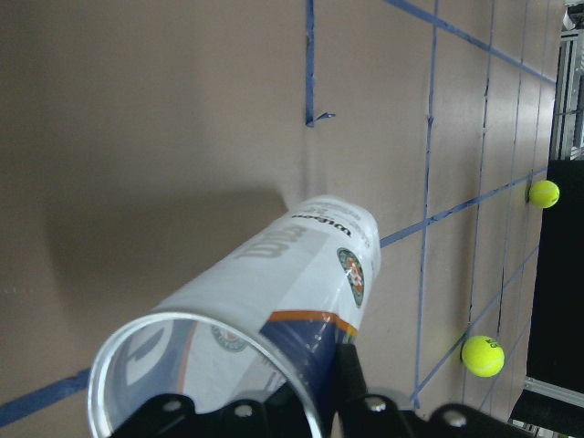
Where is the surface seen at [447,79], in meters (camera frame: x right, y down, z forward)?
(0.192, -0.176, 0.535)

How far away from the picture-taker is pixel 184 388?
0.179 m

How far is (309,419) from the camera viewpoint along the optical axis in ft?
0.360

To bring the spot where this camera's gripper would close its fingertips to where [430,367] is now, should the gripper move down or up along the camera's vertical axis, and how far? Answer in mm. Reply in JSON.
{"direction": "down", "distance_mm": 161}

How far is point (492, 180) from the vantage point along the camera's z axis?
771 mm

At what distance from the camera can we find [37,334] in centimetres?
18.7

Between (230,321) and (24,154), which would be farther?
(24,154)

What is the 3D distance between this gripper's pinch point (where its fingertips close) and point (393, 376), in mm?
396

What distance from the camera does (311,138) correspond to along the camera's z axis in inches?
12.84

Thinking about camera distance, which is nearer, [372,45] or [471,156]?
[372,45]

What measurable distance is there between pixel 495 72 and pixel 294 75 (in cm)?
53.8

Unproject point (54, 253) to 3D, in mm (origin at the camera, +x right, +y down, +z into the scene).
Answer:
(-108, 16, 188)

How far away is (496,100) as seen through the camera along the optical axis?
726 mm

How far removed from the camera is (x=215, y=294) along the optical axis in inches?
5.76

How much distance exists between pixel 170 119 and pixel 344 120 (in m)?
0.174

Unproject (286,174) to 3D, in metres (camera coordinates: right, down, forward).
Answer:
(-0.007, -0.032, 0.308)

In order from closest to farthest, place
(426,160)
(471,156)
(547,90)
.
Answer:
(426,160), (471,156), (547,90)

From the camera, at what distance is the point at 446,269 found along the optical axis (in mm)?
626

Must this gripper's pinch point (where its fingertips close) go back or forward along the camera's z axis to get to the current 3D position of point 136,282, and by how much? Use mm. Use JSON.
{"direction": "forward", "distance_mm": 63}

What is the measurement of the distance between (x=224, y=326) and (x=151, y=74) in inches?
5.64

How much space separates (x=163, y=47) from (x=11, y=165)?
94 millimetres

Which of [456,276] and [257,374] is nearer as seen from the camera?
[257,374]

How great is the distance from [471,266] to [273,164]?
55.2cm

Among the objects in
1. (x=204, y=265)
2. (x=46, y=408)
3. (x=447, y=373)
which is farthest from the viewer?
(x=447, y=373)

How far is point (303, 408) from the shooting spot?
11.4 cm

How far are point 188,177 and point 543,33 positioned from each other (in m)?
1.045

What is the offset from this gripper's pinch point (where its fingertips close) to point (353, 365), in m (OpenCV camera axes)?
(0.007, -0.010, -0.020)
